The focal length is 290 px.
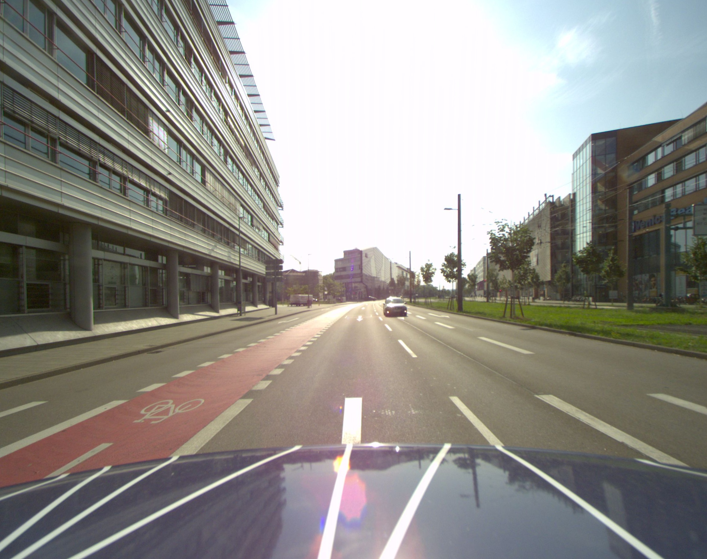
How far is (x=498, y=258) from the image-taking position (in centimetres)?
1655

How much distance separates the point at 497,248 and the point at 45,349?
63.9 ft

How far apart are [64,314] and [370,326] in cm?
1281

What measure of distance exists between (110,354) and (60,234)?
524 centimetres

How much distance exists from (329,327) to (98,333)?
396 inches

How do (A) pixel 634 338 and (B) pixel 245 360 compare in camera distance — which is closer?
(B) pixel 245 360

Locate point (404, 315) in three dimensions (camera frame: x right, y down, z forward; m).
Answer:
(4.05, 2.96, 23.10)

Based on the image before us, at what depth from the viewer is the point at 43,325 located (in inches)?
365

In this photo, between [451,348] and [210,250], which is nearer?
[451,348]

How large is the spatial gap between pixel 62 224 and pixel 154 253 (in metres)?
5.97

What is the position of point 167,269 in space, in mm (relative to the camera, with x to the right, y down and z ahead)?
(-10425, -511, 16221)

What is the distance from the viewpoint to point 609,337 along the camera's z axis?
9.16 metres

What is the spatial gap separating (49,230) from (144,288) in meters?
5.17

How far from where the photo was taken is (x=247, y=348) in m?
10.0

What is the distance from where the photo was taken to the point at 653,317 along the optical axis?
1837 cm

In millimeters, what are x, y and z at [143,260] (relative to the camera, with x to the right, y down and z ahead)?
(-10885, -969, 14947)

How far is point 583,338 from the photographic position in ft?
30.1

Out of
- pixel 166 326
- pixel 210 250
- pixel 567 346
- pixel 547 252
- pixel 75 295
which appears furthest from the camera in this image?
pixel 547 252

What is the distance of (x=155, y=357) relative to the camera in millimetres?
8927

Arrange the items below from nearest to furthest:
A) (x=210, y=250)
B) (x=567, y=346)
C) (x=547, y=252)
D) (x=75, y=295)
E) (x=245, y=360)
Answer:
(x=245, y=360), (x=567, y=346), (x=75, y=295), (x=210, y=250), (x=547, y=252)

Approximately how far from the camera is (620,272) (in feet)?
125

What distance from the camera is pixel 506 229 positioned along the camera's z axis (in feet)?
51.7
